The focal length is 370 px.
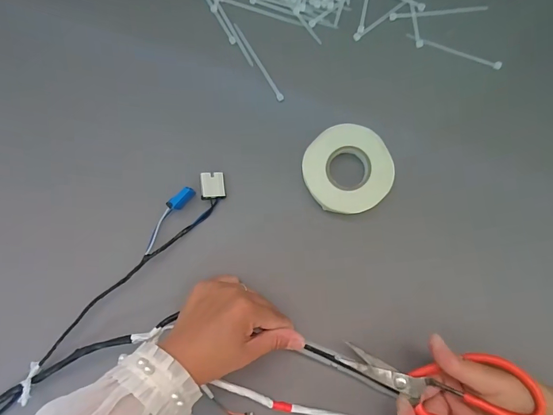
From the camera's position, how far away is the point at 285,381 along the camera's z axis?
0.413m

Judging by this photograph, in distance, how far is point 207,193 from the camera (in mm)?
382

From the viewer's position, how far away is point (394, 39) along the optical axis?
0.388 metres

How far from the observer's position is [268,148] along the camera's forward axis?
0.397 meters

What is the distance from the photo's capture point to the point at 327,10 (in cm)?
38.9

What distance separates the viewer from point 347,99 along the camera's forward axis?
39.9cm

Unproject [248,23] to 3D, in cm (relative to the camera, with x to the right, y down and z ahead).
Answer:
(-3.0, -19.5, 39.8)

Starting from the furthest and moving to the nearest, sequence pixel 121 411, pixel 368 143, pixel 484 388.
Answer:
pixel 368 143, pixel 484 388, pixel 121 411

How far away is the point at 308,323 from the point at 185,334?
0.124m

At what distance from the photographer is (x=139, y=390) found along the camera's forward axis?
0.287 metres

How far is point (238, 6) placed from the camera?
39.8 centimetres

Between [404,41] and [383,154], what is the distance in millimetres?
126

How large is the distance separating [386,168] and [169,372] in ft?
0.868

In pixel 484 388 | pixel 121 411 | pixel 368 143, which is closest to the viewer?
pixel 121 411

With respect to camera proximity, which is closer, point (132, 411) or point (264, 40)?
point (132, 411)

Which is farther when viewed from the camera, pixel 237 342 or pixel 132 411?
pixel 237 342

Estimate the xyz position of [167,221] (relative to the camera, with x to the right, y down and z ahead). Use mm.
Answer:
(-114, 15, 392)

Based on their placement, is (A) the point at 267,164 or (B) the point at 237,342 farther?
(A) the point at 267,164

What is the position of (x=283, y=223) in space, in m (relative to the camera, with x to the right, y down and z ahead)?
(0.008, 0.017, 0.392)

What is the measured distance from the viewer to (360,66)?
0.394 m

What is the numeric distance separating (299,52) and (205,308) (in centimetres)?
27.4

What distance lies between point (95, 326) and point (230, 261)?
0.530ft

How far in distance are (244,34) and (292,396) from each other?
0.393 m
